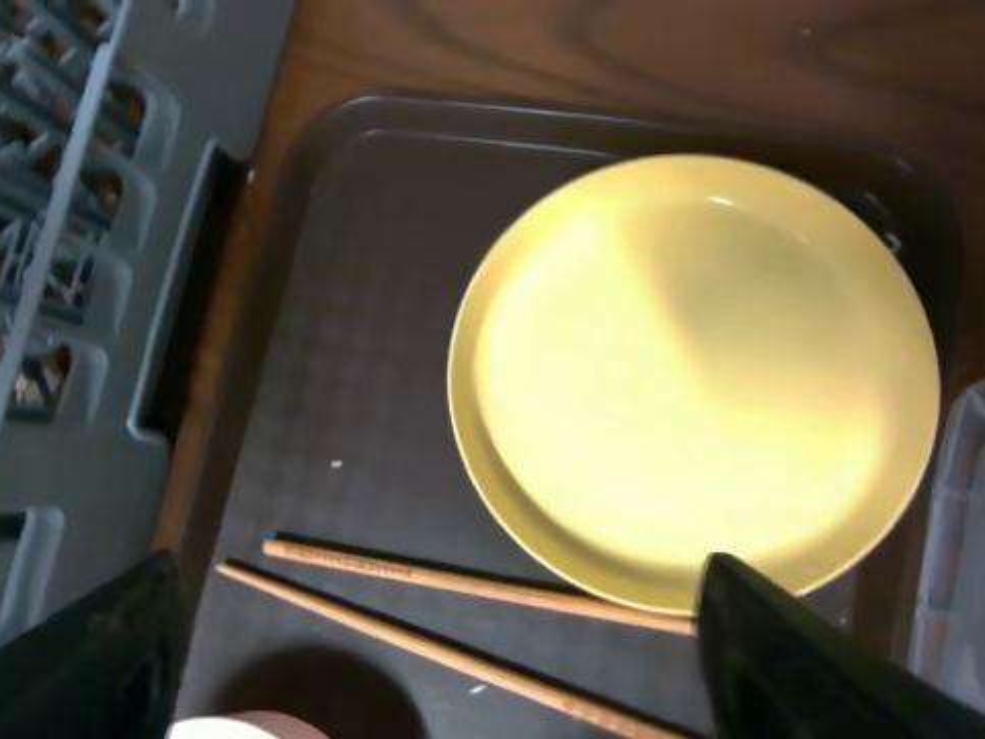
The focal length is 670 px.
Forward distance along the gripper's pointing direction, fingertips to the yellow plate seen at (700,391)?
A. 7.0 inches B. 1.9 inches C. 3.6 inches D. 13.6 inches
A

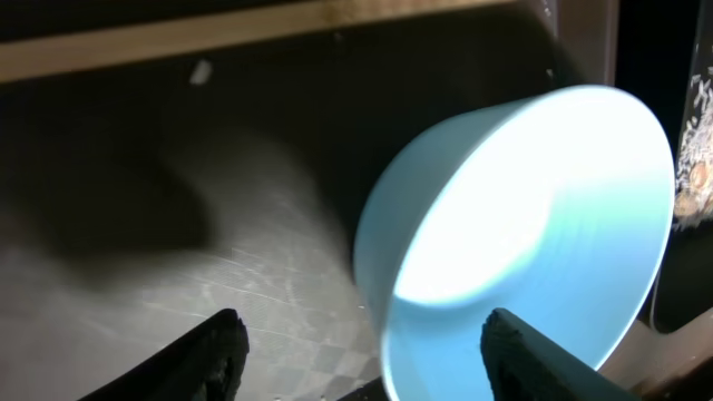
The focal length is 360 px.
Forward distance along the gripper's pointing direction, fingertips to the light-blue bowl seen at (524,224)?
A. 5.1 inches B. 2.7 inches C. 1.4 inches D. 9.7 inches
B

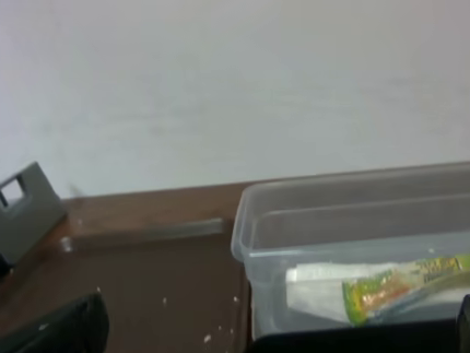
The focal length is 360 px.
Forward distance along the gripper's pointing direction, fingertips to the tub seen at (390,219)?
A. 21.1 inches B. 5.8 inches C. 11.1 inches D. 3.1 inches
C

